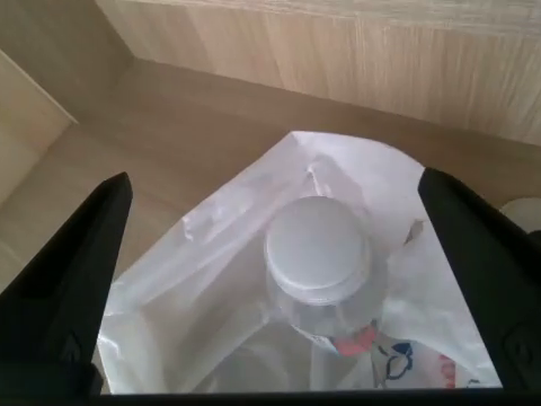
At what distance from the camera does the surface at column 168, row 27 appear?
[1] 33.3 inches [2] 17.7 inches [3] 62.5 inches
[2] 17.7 inches

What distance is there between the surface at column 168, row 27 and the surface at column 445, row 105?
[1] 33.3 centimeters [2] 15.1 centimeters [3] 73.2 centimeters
[1] 33.3 centimeters

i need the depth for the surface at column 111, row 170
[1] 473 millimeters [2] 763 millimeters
[1] 473 millimeters

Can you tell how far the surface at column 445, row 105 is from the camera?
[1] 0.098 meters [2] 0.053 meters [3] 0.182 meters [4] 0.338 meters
[4] 0.338 meters

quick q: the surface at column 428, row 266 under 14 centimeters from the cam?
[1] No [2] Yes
[1] No

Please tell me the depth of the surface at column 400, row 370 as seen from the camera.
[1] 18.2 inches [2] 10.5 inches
[2] 10.5 inches

